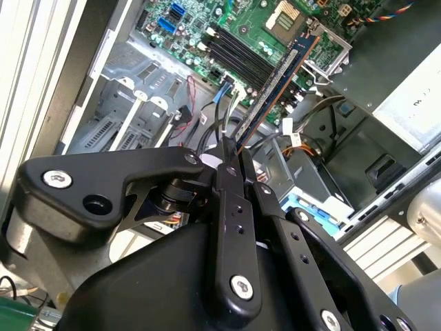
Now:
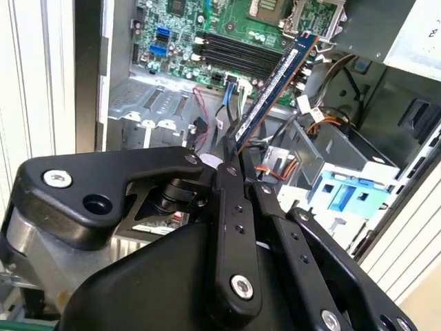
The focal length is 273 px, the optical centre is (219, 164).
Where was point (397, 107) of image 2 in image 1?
[365, 155]
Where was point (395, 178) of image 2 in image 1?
[348, 218]
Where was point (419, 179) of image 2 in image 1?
[367, 224]
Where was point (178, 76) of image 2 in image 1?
[177, 58]
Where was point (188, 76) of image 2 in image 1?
[187, 62]
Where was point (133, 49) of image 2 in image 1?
[140, 15]
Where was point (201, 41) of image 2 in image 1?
[212, 33]
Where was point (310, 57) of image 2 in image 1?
[305, 85]
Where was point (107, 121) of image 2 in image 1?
[98, 78]
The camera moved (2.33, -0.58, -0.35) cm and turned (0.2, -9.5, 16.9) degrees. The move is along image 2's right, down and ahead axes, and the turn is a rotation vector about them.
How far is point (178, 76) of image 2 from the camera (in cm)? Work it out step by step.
In image 1: (177, 58)
Lens distortion: small
With the camera's turn undone = (177, 58) rotated by (-0.2, 9.5, -16.9) degrees = (194, 71)
Disparity in x = 194 - 178 = 16 px
Pixels from centre = 194 - 219 = -25 px
Depth = (focal length * move right - pixels from centre * move ahead) / disparity = (273 * 2.33 - (-25) * (-0.35)) / 16 = (636.09 - 8.75) / 16 = 627.34 / 16 = 39.2 cm
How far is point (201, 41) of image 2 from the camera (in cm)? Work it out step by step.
In image 1: (212, 33)
Lens distortion: small
With the camera's turn undone = (212, 33) rotated by (-0.2, 9.5, -16.9) degrees = (219, 35)
Disparity in x = 219 - 201 = 18 px
Pixels from centre = 219 - 219 = 0 px
Depth = (focal length * move right - pixels from centre * move ahead) / disparity = (273 * 2.33 - 0 * (-0.35)) / 18 = (636.09 - 0) / 18 = 636.09 / 18 = 35.3 cm
